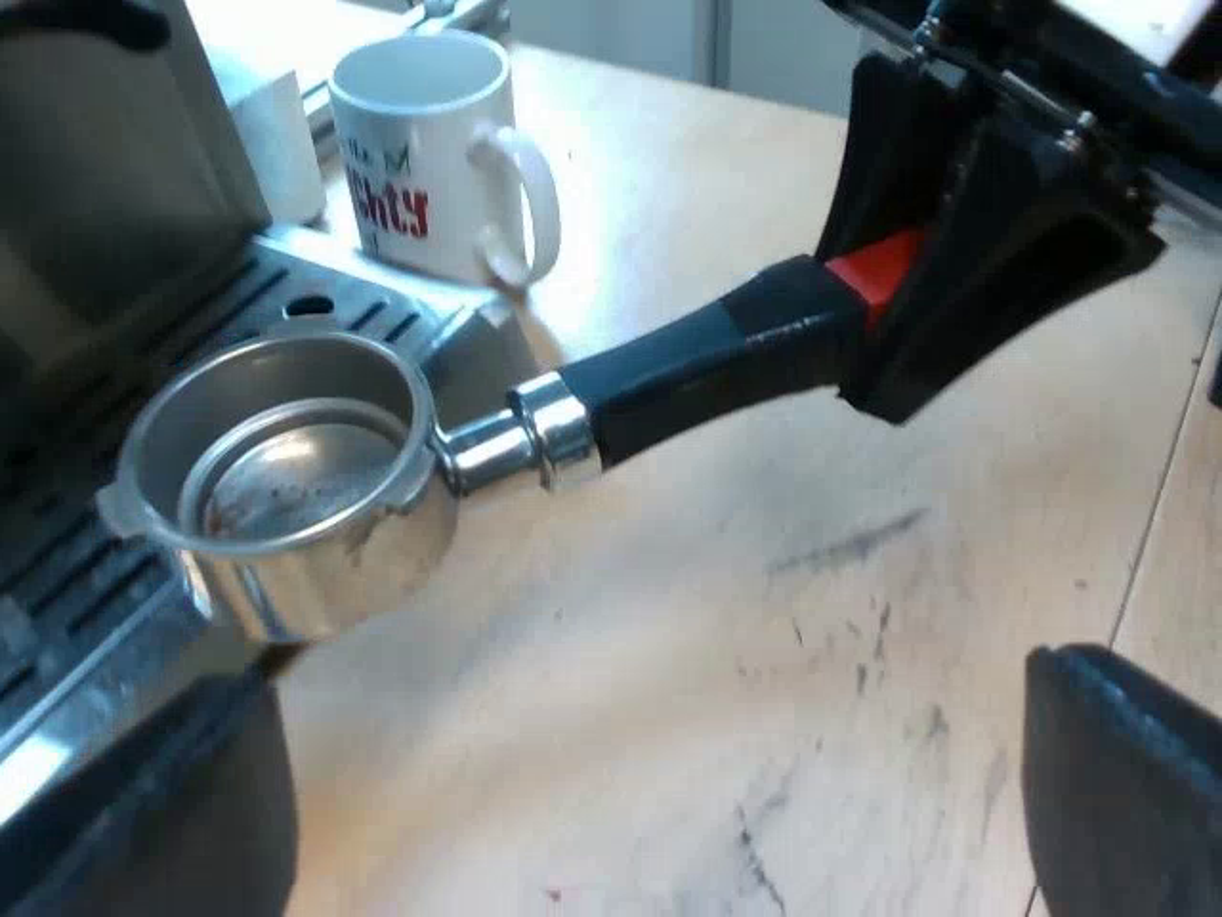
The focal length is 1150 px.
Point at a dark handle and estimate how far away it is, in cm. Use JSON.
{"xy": [778, 335], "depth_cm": 26.3}
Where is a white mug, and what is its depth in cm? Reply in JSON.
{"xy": [440, 161], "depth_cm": 50.6}
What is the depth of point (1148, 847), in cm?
9.5
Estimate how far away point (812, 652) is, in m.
0.40
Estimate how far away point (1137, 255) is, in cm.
25.0
